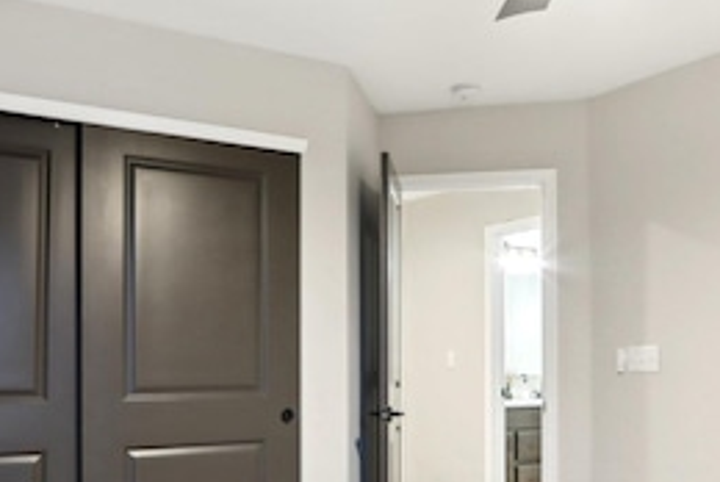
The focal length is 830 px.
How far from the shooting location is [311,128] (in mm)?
3644

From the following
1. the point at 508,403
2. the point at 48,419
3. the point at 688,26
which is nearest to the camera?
the point at 48,419

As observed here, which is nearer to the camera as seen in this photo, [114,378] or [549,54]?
[114,378]

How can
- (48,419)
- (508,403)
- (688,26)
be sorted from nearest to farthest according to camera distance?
(48,419) < (688,26) < (508,403)

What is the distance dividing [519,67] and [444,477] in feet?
11.4

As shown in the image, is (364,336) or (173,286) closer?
(173,286)

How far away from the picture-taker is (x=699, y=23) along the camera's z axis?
3.42 meters

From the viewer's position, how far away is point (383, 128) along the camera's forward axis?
4467 millimetres

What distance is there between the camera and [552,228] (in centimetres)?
423

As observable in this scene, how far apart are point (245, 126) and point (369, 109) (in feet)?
3.18

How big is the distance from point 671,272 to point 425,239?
2.93 meters

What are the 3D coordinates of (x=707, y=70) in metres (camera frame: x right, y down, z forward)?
(1.48, -0.70, 3.76)

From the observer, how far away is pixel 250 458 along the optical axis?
3.27 metres

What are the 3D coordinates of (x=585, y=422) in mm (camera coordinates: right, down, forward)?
(1102, 899, 4033)

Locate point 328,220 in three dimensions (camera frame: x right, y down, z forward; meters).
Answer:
(-0.14, -0.07, 3.61)

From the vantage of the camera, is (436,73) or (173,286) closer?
(173,286)

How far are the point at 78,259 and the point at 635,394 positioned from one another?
2542mm

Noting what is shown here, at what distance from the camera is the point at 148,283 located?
313cm

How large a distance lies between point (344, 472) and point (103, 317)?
1.23 m

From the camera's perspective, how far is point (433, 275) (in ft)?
21.2

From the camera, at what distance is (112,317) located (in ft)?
9.94

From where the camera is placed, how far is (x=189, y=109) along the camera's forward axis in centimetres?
333

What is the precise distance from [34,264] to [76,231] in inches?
7.6
